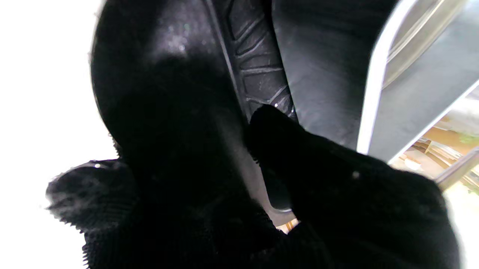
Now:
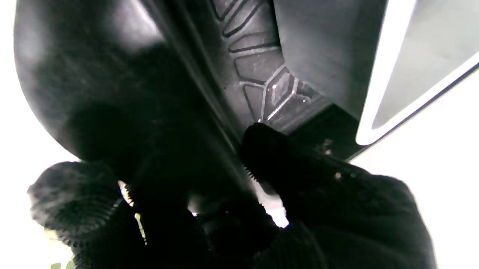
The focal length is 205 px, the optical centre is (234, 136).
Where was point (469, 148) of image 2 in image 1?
out of view
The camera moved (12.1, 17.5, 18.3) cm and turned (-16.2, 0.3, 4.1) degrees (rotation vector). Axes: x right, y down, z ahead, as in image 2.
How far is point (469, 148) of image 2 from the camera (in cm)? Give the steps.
In image 1: out of view, so can't triangulate
Depth by eye: about 44.0 cm
